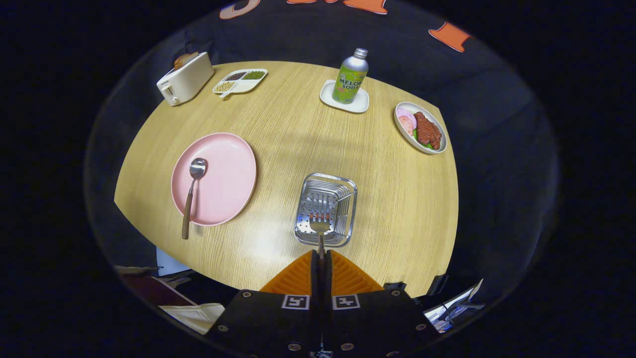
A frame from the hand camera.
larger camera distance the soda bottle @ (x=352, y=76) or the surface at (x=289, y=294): the soda bottle @ (x=352, y=76)
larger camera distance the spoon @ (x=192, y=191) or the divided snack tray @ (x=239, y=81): the divided snack tray
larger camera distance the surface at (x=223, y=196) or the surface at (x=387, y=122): the surface at (x=387, y=122)
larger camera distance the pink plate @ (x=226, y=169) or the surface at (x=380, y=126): the surface at (x=380, y=126)
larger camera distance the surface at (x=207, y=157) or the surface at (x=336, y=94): the surface at (x=336, y=94)
